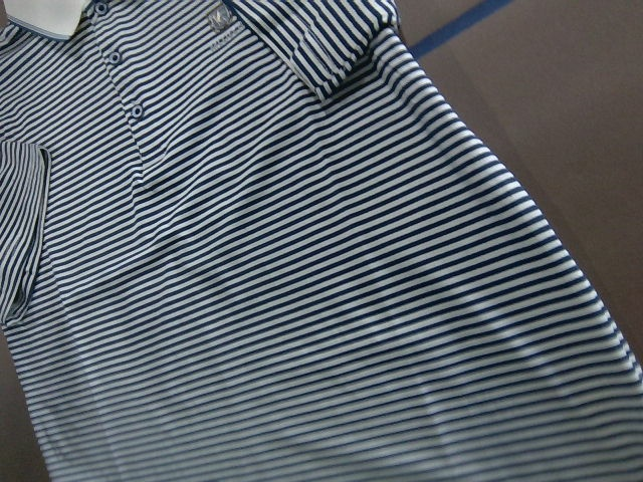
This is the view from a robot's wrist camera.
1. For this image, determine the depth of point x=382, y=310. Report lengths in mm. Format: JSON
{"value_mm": 293}
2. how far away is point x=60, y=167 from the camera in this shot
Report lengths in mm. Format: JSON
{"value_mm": 405}
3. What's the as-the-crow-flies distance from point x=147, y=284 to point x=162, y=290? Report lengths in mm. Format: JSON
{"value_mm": 16}
